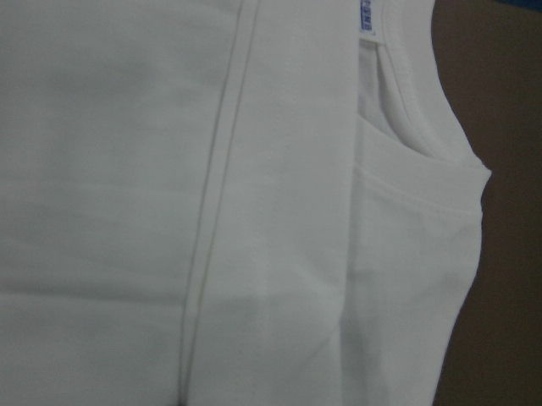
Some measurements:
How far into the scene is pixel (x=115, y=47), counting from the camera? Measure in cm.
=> Around 15.7 centimeters.
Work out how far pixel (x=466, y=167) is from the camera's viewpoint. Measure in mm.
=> Around 189 millimeters.
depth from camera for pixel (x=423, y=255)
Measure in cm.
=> Around 17.5 centimeters.
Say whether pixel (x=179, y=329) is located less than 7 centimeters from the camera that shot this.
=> No.
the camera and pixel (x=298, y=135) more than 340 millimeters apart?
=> No.
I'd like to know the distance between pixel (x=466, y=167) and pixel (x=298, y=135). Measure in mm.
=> Around 85 millimeters.
